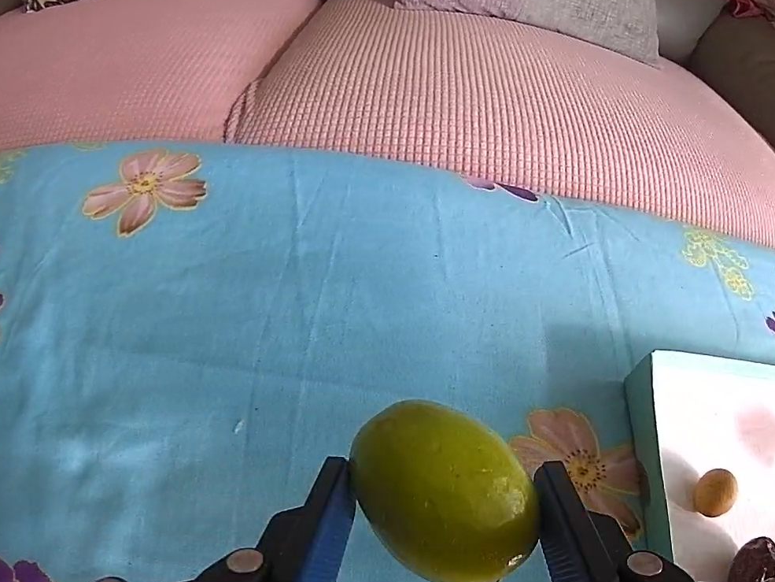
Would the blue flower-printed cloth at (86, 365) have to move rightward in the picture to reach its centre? yes
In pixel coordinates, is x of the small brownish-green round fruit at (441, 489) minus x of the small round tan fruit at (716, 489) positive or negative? negative
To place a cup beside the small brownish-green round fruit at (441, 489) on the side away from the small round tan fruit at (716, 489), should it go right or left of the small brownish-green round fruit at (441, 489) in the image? left
